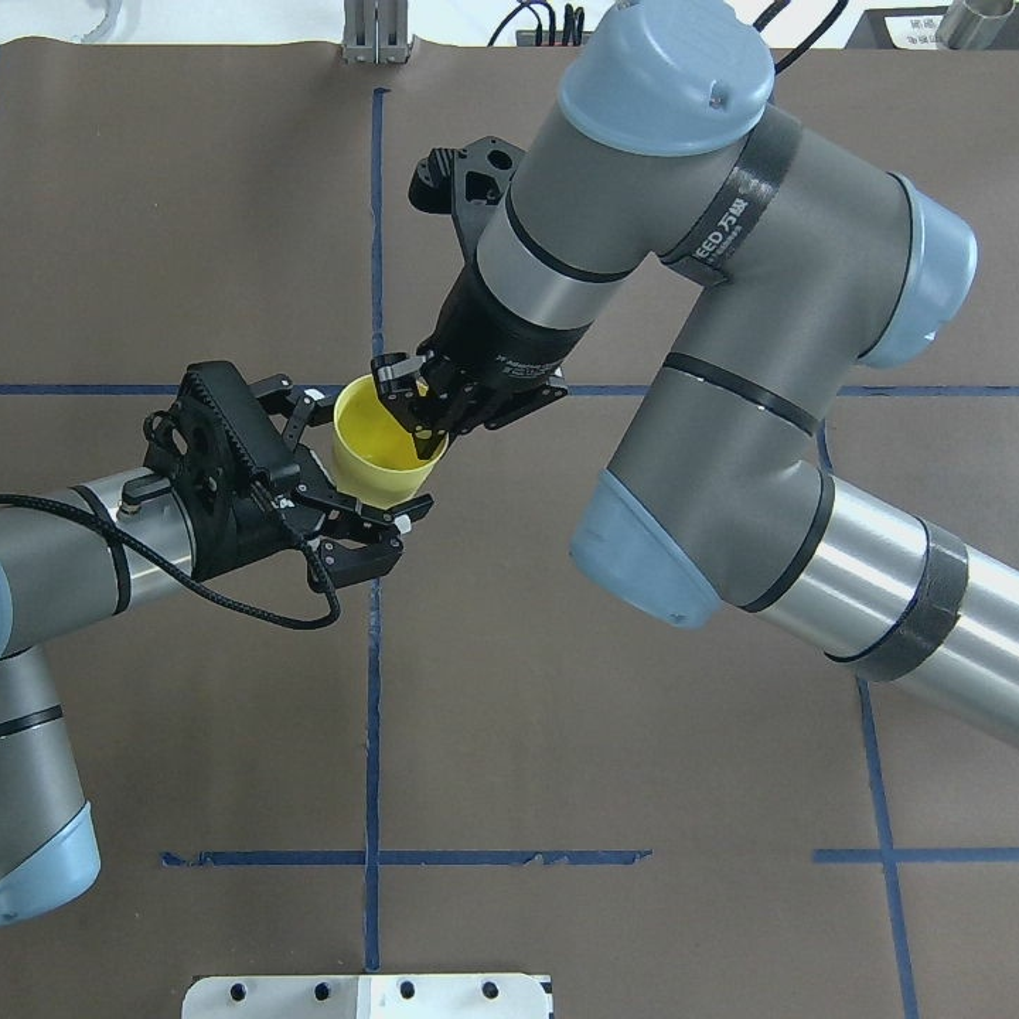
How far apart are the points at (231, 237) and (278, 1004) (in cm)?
66.7
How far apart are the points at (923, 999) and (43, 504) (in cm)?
70.9
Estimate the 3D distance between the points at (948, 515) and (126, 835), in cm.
73.4
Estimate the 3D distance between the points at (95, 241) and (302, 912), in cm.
63.5
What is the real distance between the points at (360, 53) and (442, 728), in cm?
68.4
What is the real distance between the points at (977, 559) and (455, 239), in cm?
61.9
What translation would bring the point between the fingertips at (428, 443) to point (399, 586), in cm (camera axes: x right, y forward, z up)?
-1.9, 15.0, -11.0
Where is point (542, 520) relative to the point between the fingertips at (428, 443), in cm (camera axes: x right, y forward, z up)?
10.4, 17.4, -5.4
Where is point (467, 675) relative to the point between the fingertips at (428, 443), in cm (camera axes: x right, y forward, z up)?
3.6, 12.5, -18.0
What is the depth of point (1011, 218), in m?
0.97
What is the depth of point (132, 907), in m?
0.74
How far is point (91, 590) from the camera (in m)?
0.51
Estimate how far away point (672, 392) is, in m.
0.44
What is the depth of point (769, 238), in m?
0.42
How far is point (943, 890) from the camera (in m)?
0.75
